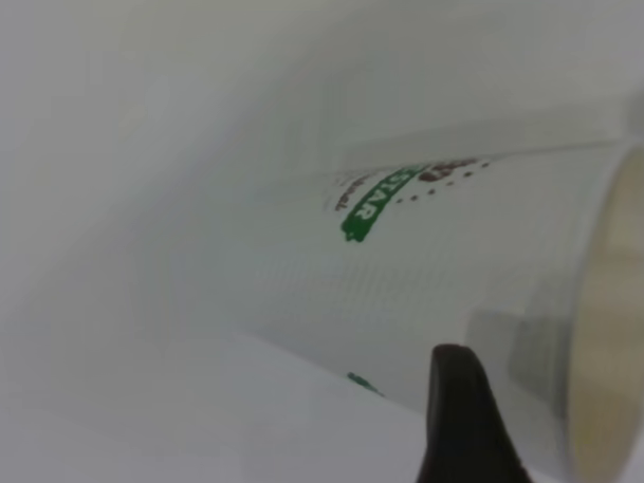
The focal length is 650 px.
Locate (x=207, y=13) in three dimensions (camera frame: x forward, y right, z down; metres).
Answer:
(0.287, -0.050, -0.100)

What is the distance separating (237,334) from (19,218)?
16.0 cm

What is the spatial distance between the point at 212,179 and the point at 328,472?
0.140 metres

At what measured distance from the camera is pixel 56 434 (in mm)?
375

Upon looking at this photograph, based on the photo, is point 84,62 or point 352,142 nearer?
point 352,142

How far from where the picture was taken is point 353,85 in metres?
0.253

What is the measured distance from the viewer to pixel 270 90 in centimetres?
27.4

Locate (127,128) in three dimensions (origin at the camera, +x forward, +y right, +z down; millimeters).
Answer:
(320, -95, -55)

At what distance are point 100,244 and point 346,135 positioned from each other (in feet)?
0.507

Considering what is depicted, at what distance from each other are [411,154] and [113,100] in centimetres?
16.1

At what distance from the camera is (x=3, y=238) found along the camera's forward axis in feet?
1.244

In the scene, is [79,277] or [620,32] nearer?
[620,32]

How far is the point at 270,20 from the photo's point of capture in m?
0.271

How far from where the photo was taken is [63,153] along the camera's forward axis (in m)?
0.345

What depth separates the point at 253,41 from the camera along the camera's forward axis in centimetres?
27.6

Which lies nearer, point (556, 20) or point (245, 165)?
point (556, 20)

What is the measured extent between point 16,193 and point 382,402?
0.791 feet

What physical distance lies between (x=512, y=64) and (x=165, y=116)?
0.161 meters

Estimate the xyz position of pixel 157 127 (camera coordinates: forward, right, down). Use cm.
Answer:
(30.9, -7.8, -5.4)

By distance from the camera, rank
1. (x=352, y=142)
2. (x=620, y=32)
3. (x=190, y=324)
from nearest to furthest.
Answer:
(x=620, y=32), (x=352, y=142), (x=190, y=324)

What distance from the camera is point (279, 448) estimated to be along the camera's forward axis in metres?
0.293

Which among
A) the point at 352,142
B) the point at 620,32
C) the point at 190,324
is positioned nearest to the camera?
the point at 620,32

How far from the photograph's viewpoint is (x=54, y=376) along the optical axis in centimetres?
37.0
